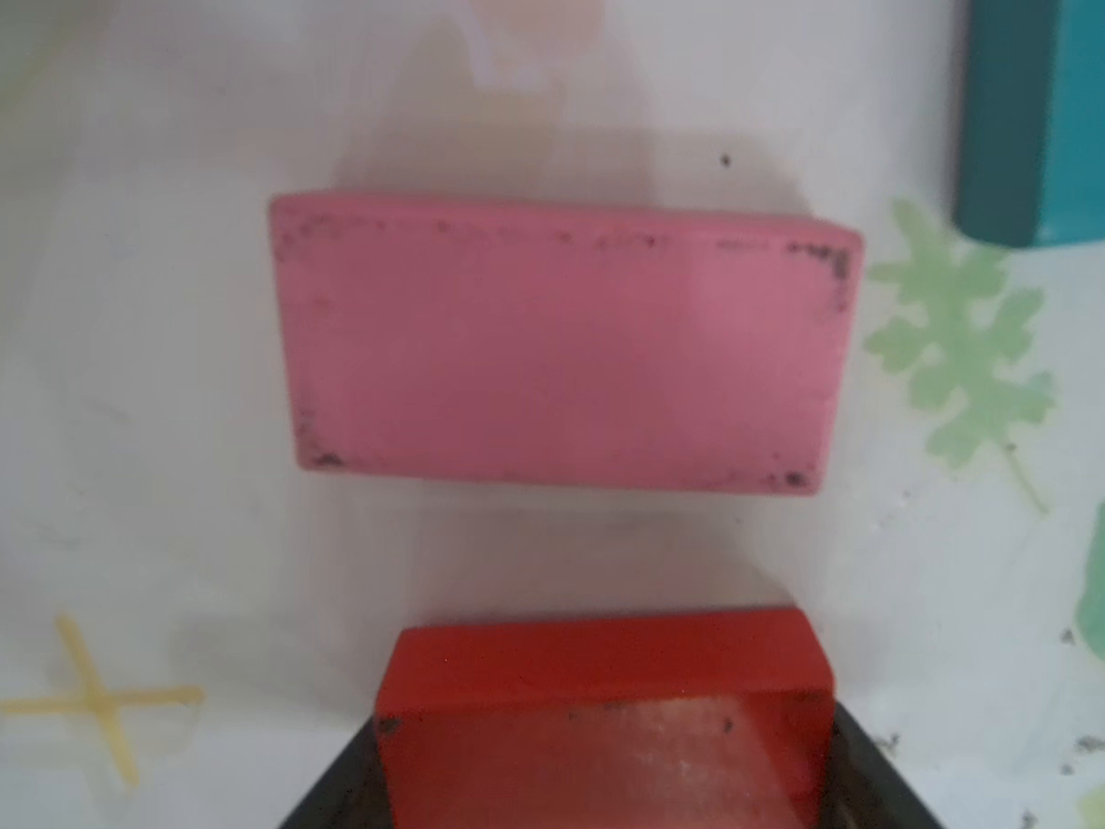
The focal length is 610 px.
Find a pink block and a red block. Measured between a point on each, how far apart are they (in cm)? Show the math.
Pink block: at (510, 341), depth ≈ 6.6 cm
Red block: at (607, 736), depth ≈ 8.0 cm
Difference across the image ≈ 4.8 cm
Depth difference = 8.0 - 6.6 = 1.4 cm
Total distance = √(difference across the image² + depth difference²) = √(4.8² + 1.4²) = 5.0 cm
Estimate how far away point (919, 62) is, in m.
0.069
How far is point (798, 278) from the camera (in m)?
0.063
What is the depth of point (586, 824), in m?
0.084
